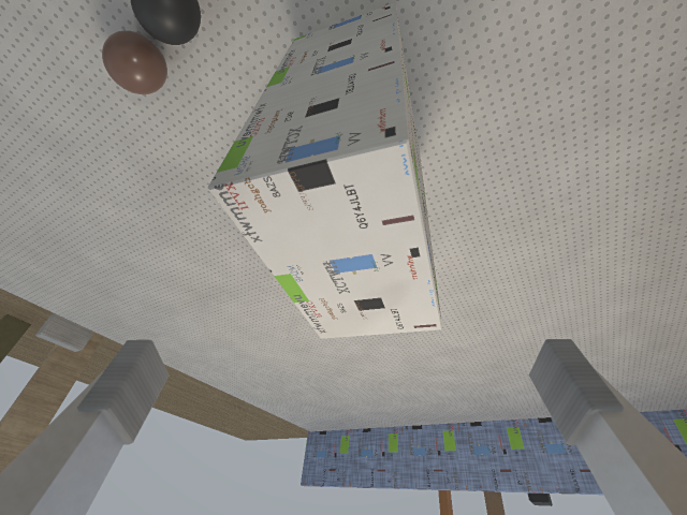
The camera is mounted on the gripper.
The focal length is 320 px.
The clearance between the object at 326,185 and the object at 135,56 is 10.2 centimeters.
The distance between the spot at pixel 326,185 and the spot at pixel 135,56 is 21.9 centimeters.
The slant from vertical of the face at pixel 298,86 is 0°.
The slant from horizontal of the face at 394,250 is 0°.
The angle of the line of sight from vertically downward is 49°.
